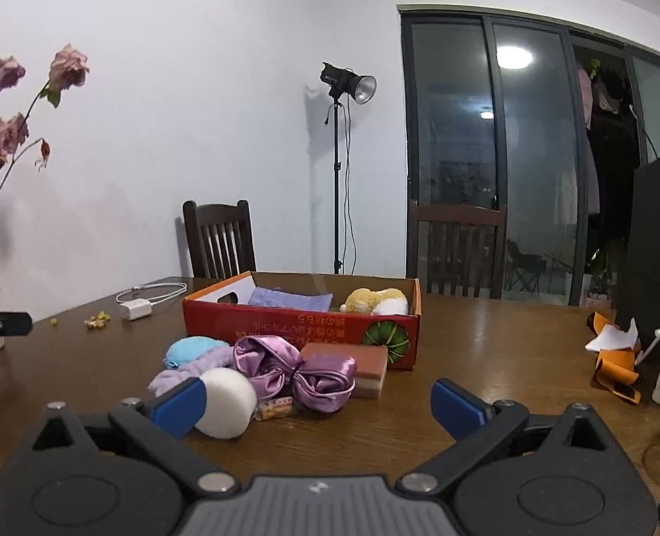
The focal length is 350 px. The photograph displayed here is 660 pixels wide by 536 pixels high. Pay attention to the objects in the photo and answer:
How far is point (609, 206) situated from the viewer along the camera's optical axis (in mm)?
2274

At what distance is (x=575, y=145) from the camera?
5.598 ft

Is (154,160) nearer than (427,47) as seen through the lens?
Yes

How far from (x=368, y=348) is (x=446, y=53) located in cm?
223.7

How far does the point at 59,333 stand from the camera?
50.7 centimetres

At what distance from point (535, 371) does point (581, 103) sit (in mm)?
2207

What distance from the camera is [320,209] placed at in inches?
85.44

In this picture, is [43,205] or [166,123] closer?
[43,205]

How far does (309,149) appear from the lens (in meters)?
2.104

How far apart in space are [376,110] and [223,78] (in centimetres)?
106.7

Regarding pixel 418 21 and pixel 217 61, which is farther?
pixel 418 21

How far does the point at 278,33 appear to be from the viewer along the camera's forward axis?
5.124 ft

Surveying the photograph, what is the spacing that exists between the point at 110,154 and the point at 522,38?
240.5cm

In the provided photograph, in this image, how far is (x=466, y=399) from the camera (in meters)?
0.106

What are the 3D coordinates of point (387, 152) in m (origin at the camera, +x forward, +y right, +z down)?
(2.005, 0.345, -0.702)

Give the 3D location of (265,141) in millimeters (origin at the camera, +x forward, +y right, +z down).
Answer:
(1565, -305, -610)

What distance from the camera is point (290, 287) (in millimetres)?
662

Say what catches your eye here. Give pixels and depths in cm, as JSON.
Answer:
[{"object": "red cardboard box", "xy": [300, 327], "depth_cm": 42.4}, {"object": "yellow plush", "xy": [375, 301], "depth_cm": 55.1}, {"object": "folded purple cloth", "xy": [289, 298], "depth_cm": 61.7}, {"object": "purple satin scrunchie", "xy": [291, 369], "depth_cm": 32.3}, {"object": "brown sponge block", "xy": [362, 362], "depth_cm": 36.1}, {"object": "white round sponge", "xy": [226, 401], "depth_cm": 25.7}]
